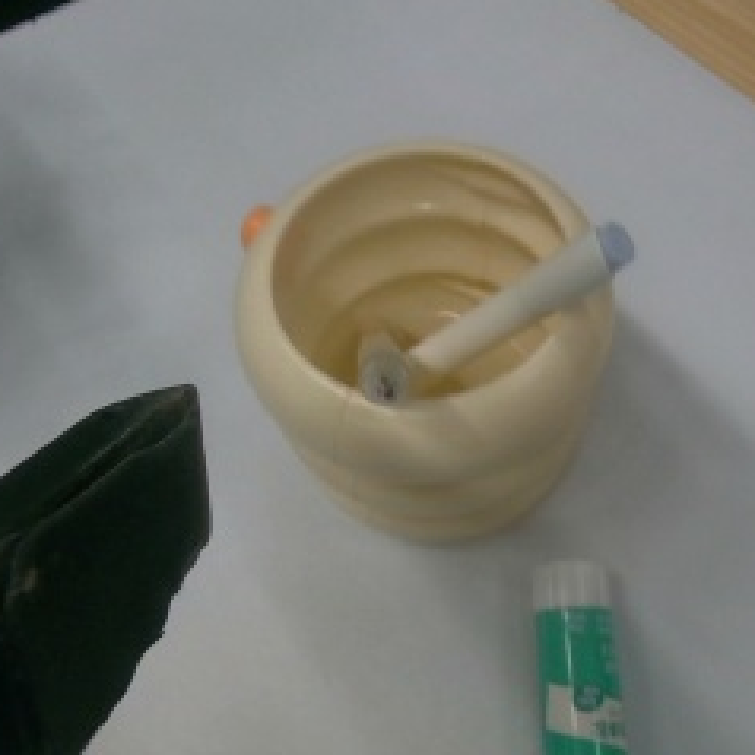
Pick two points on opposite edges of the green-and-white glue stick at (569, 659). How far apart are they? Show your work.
Real size ~ 2.2 cm
Endpoints: (541, 661), (614, 656)
Apparent size = sqrt((614 - 541)**2 + (661 - 656)**2) = 73 px
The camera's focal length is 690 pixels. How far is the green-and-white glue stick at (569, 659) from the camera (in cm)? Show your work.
Distance from the camera = focal length * real size / apparent size = 690 * 2.2 / 73 = 20.8 cm
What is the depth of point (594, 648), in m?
0.205
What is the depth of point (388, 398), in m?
0.161
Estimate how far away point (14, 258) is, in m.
0.300
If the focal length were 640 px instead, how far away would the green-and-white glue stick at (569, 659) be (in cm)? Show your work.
Distance from the camera = focal length * real size / apparent size = 640 * 2.2 / 73 = 19.3 cm
